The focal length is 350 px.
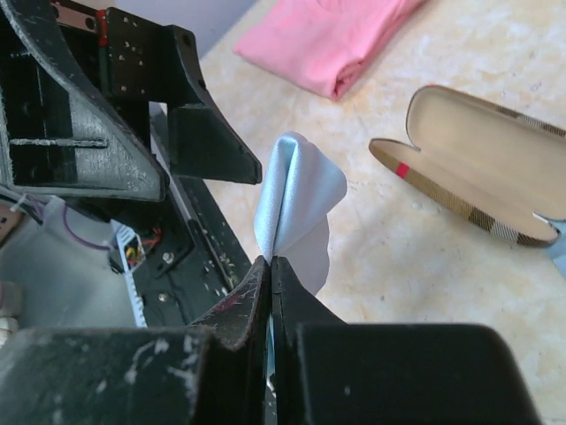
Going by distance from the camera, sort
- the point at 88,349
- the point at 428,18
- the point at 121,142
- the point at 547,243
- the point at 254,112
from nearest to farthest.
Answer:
the point at 88,349
the point at 121,142
the point at 547,243
the point at 428,18
the point at 254,112

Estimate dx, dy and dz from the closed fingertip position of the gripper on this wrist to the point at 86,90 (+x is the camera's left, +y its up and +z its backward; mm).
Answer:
(82, 75, -1)

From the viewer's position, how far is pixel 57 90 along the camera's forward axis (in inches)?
6.20

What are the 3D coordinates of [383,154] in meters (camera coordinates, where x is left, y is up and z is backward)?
(-0.084, 0.051, -0.290)

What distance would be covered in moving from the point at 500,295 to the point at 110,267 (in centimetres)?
48.6

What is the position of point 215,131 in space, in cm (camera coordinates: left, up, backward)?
(4.2, 5.3, -21.7)

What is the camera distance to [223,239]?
43.9 cm

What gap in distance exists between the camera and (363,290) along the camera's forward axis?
1.010 feet

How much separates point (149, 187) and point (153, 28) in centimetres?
13.7

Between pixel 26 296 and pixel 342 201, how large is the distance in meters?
0.589

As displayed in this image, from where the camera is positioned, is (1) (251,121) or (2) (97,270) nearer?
(1) (251,121)

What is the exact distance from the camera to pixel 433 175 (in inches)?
11.39

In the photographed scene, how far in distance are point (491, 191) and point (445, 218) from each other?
0.041 metres

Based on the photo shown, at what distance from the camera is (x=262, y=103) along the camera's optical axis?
0.494 metres

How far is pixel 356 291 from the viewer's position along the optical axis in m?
0.310

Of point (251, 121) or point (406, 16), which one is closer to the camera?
point (406, 16)

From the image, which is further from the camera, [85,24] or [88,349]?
[85,24]

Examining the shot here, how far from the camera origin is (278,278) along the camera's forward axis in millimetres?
115

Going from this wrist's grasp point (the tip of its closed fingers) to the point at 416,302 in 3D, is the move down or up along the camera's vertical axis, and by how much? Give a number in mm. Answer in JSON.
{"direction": "down", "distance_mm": 50}

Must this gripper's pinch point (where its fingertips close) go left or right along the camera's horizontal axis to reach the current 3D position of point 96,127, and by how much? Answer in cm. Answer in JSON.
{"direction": "left", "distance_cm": 7.8}

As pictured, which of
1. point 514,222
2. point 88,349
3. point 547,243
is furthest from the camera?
point 514,222

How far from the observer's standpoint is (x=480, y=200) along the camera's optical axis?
275 millimetres

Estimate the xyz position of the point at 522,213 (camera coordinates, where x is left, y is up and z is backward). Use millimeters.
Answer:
(-185, 1, -264)

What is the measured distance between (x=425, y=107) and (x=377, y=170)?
0.241ft

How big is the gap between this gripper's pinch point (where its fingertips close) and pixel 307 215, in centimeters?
2.5

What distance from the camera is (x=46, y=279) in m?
0.592
